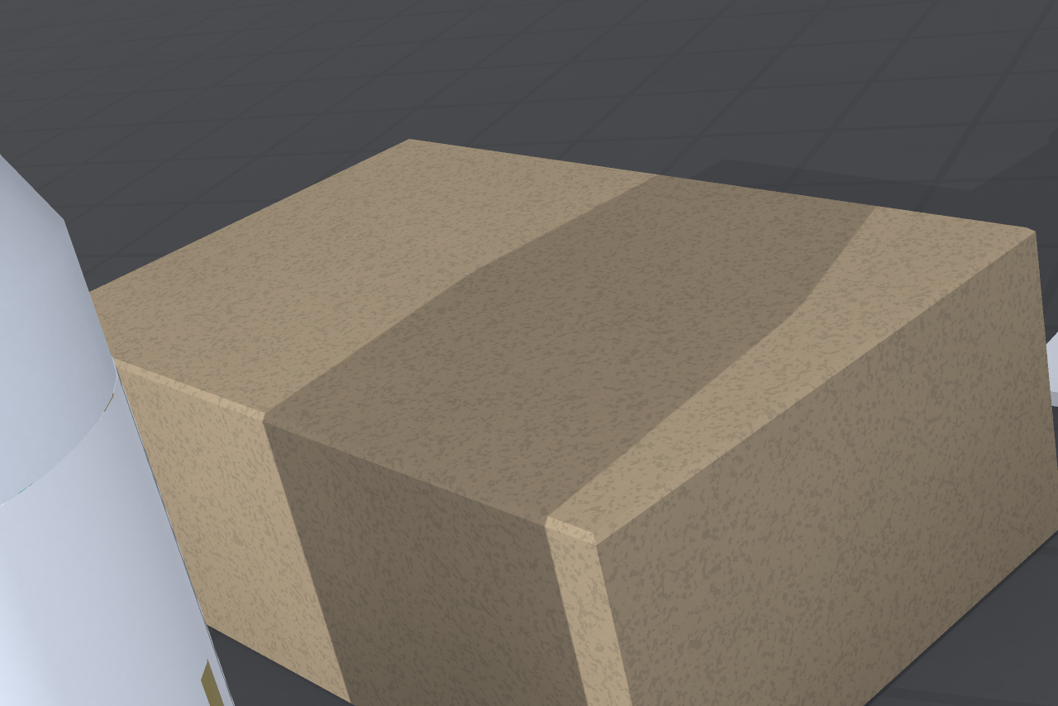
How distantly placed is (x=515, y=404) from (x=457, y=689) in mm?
37

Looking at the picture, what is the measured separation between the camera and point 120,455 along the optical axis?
0.479 ft

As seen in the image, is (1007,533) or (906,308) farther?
(1007,533)

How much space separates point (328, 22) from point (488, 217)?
38.3 centimetres

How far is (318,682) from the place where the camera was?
24.6 cm

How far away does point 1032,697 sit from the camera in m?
0.213

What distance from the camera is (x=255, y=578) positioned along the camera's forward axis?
0.807ft

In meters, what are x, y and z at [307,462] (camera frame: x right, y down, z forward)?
(-0.028, 0.014, 0.217)

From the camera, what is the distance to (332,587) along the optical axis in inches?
8.99

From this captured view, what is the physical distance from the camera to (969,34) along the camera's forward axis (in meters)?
0.459

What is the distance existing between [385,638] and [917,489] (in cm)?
7.1

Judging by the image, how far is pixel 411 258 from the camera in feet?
0.858

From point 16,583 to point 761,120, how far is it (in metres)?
0.323

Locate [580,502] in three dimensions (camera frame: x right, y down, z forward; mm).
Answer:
(6, 16, 184)

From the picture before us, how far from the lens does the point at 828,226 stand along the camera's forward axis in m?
0.238

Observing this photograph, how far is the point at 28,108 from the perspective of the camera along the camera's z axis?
24.09 inches

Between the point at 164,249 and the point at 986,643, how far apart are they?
273 millimetres

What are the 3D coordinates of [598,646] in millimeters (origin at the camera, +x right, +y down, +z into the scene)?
(8, 32, 186)

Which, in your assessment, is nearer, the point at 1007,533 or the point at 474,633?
the point at 474,633

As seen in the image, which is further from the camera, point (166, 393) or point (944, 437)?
point (166, 393)

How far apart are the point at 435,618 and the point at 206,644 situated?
5.4 cm
